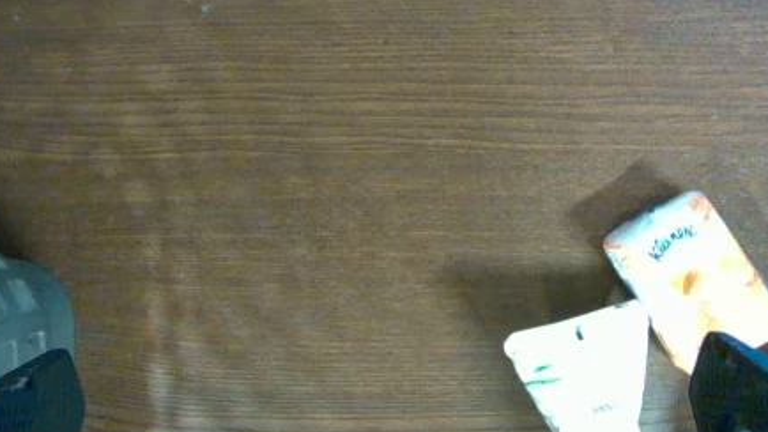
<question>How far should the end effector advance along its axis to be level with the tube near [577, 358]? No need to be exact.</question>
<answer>13 centimetres</answer>
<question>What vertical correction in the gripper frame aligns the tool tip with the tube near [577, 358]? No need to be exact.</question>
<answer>down by 12 centimetres</answer>
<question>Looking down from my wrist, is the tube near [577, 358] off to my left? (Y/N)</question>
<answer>N</answer>
